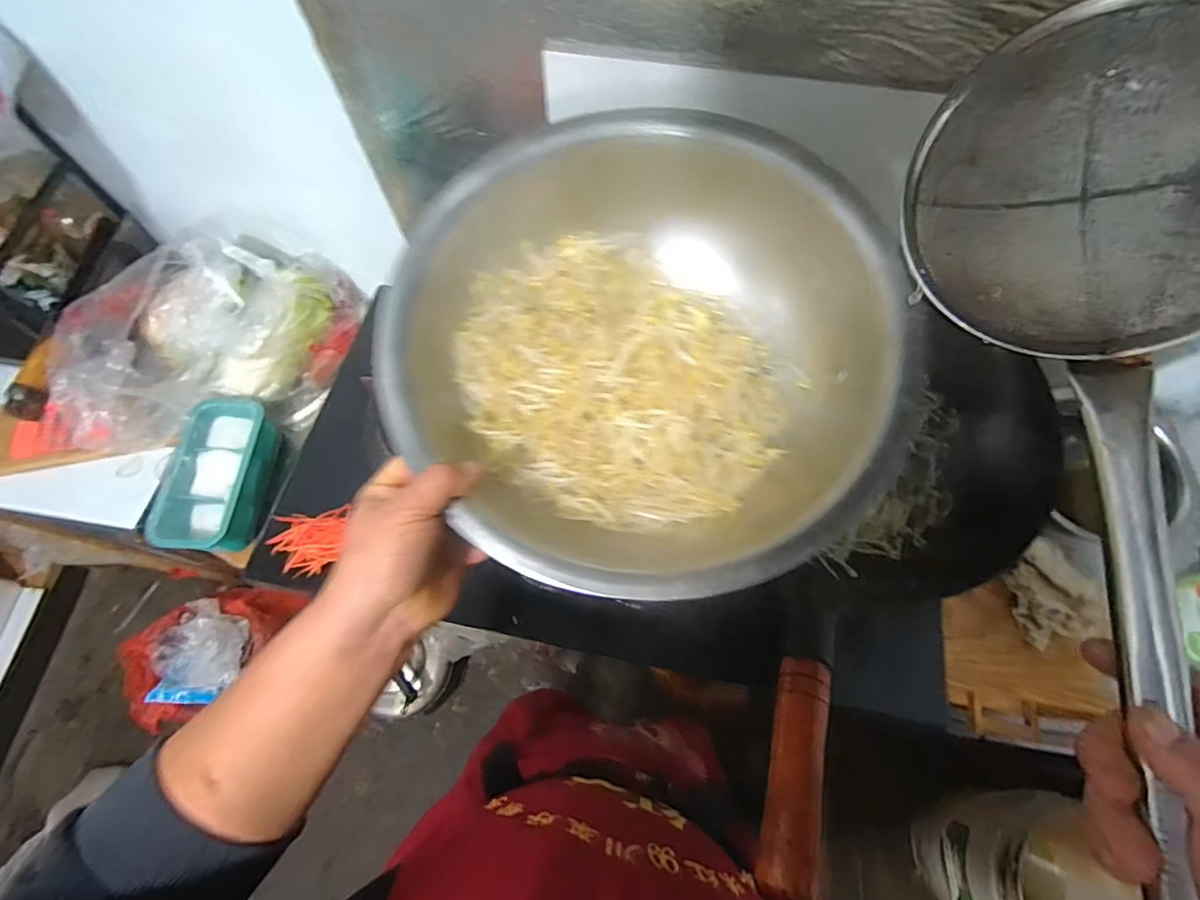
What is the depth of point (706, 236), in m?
0.34
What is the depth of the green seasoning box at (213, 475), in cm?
71.2
